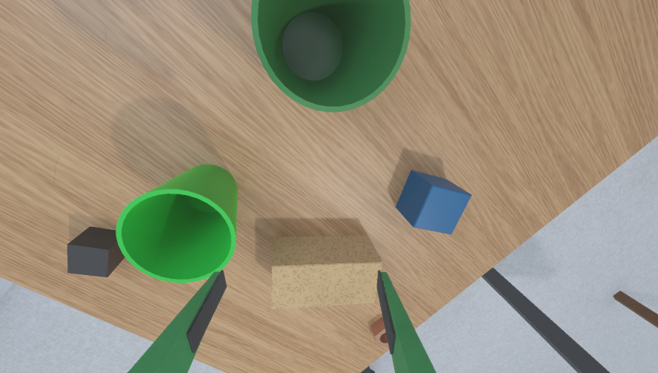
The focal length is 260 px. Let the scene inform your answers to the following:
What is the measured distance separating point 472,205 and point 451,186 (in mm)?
76

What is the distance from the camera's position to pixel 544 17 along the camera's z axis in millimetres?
243

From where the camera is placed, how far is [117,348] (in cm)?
137.5

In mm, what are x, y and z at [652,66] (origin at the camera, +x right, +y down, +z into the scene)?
(343, -127, 281)

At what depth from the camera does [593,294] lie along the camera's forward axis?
1894mm

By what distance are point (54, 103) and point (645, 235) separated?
2.785m

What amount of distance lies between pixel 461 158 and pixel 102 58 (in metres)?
0.330

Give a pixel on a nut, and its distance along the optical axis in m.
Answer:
(378, 332), 0.344 m

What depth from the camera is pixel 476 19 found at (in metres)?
0.234

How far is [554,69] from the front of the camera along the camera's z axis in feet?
0.864

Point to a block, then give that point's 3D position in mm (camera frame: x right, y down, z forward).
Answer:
[94, 252], at (-199, 56, 225)

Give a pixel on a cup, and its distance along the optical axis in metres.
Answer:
(182, 226), 0.226 metres

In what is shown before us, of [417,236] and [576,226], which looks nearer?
[417,236]

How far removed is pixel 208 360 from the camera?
1.096ft

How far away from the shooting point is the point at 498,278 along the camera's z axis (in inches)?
40.86

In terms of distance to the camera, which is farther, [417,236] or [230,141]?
[417,236]

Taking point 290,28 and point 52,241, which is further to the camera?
point 52,241

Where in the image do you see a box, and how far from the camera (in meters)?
[323,271], 0.250 meters

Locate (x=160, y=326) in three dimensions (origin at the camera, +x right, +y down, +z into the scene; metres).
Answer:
(-0.192, 0.160, 0.302)

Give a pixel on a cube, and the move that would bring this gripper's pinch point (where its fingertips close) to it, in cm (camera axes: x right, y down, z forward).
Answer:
[432, 202], offset (10.8, -2.6, 12.7)

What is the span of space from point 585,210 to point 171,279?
6.980 ft

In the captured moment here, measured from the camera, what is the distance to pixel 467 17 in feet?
0.760
